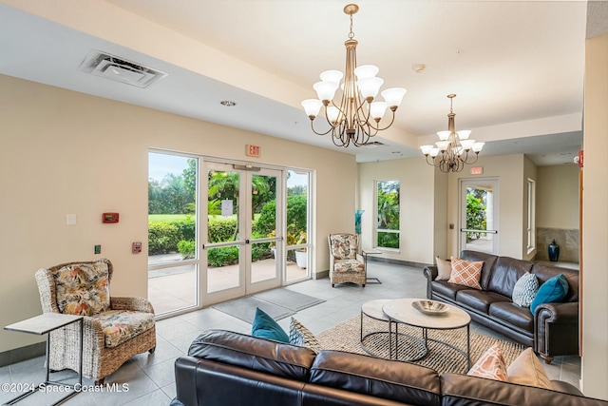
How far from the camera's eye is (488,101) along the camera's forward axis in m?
4.10

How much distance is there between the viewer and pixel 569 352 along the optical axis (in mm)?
2805

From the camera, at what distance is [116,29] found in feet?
7.20

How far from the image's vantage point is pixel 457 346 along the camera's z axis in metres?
3.17

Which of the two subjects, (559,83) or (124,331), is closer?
(124,331)

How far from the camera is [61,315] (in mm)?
2381

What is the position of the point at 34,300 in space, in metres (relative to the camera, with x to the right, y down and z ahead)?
(-2.69, 0.98, 2.92)

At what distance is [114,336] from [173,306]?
1689mm

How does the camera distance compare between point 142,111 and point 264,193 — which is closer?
point 142,111

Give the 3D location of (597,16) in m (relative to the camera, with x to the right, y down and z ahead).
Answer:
(1.92, -1.22, 1.92)

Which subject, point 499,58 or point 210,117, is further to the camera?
point 210,117

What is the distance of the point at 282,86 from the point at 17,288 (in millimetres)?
3393

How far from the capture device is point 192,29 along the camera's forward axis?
2473 mm

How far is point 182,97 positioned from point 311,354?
3.04m

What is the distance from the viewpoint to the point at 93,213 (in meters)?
3.27

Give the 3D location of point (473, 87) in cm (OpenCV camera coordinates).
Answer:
(213, -144, 367)

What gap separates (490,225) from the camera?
23.6 ft

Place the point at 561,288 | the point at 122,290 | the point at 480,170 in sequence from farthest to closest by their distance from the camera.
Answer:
the point at 480,170 → the point at 122,290 → the point at 561,288

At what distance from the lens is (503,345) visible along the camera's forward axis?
3.25 meters

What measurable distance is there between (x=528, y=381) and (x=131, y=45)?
321cm

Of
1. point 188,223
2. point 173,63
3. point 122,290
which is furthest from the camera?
point 188,223

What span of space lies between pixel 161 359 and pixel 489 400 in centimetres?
287

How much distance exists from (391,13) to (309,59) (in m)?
0.95
